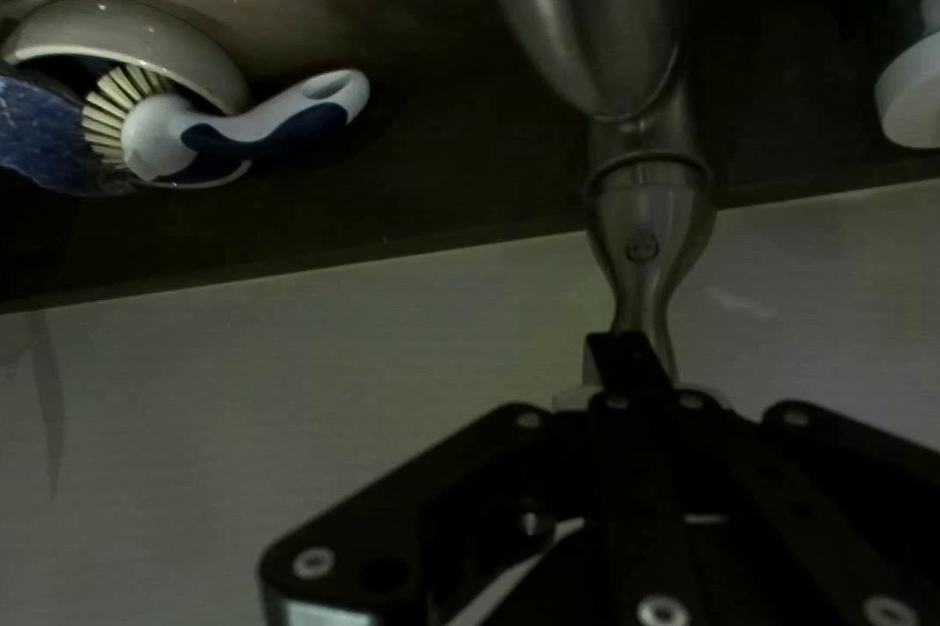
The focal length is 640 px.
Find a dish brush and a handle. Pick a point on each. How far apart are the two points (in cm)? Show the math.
Dish brush: pixel (180, 146), depth ≈ 37.0 cm
Handle: pixel (289, 123), depth ≈ 35.6 cm
Difference across the image ≈ 6.8 cm
Depth difference = 37.0 - 35.6 = 1.4 cm
Straight-line distance = √(difference across the image² + depth difference²) = √(6.8² + 1.4²) = 6.9 cm
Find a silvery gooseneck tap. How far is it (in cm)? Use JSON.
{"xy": [602, 44], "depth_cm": 12.1}
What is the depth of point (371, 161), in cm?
41.2
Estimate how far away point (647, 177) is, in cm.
23.1
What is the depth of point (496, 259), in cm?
38.5
